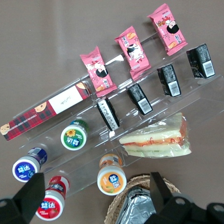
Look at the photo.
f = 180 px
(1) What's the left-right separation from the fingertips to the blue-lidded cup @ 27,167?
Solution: It's 7 in to the left.
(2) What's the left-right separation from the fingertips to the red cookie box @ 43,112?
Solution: It's 6 in to the left.
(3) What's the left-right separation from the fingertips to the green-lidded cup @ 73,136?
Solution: It's 3 in to the left.
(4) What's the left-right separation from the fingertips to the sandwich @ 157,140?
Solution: It's 4 in to the right.
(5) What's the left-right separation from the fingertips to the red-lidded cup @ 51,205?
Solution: It's 4 in to the left.
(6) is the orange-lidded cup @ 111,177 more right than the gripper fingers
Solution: Yes
